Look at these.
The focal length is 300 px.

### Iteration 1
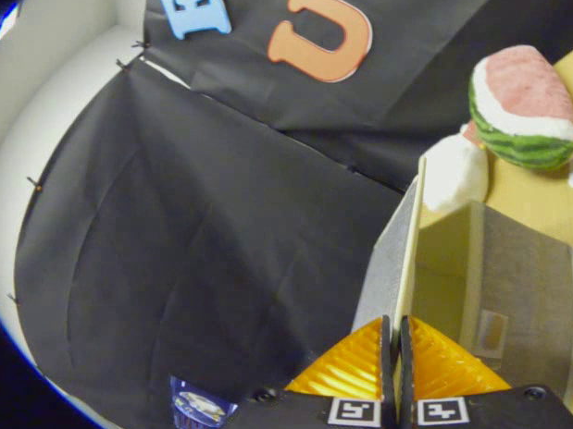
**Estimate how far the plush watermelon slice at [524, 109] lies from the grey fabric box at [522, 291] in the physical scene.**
26.0cm

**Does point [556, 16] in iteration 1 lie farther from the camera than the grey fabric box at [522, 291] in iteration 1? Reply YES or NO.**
YES

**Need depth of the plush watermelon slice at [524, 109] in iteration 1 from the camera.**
25.2cm


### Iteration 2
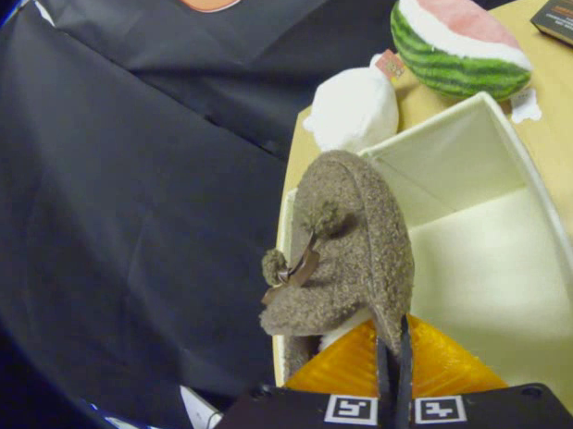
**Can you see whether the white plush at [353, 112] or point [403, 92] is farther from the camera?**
Point [403, 92]

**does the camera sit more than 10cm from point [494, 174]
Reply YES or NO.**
YES


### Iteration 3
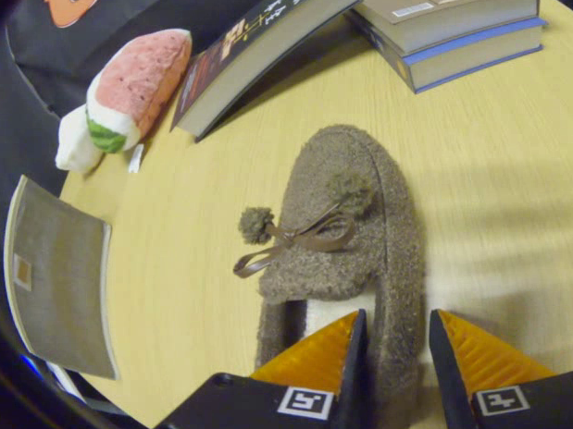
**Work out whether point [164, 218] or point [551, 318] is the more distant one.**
Point [164, 218]

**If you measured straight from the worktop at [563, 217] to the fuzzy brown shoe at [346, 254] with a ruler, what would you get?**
14.0cm


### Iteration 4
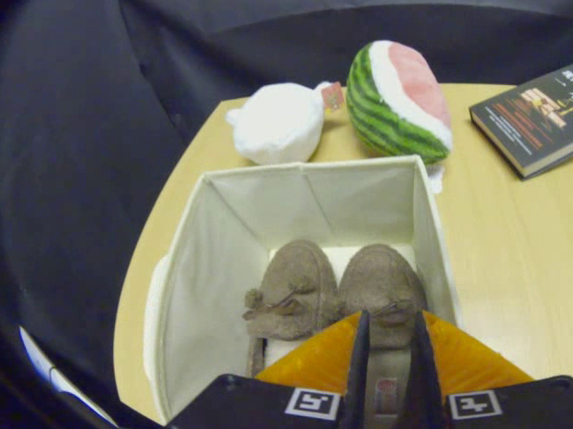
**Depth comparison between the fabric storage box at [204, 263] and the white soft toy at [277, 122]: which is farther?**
The white soft toy

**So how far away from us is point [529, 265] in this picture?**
25.3cm

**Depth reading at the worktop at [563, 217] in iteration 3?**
12.4cm

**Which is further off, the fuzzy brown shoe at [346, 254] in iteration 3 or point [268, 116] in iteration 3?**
Point [268, 116] in iteration 3

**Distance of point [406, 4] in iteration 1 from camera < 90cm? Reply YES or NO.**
YES

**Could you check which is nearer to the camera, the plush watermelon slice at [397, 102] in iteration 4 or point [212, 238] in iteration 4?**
Point [212, 238] in iteration 4

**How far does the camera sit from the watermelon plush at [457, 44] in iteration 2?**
22.9cm

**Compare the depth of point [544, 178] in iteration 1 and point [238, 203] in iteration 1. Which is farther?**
Point [238, 203] in iteration 1

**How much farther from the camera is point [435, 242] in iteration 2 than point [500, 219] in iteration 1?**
8.4cm

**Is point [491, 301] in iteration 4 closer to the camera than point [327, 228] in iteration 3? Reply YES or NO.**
NO

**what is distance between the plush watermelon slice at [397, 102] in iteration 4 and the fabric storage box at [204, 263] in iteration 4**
30.4cm

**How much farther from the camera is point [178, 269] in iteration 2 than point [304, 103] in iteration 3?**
49.3cm

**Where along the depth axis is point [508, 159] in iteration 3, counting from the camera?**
16.0cm

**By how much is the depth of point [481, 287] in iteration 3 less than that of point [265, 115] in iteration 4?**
25.8cm

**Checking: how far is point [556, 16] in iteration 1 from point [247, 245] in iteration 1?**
112.1cm

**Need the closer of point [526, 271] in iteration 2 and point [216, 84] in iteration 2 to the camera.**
Point [526, 271] in iteration 2

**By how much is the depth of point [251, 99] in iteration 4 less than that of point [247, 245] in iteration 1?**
56.8cm

